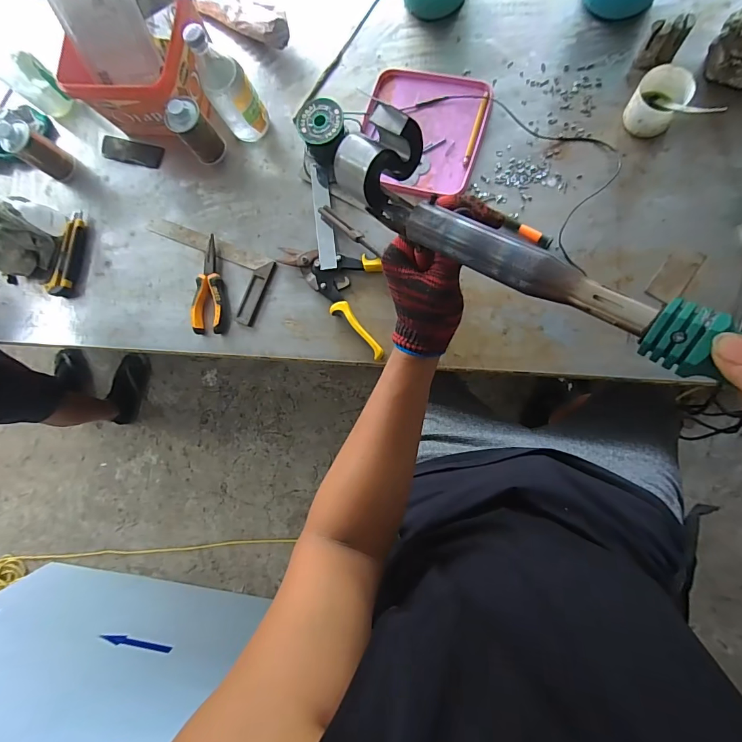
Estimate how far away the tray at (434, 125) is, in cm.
62.4
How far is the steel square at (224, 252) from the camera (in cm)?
66.9
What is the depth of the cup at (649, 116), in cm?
55.2
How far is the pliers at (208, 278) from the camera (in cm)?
65.4
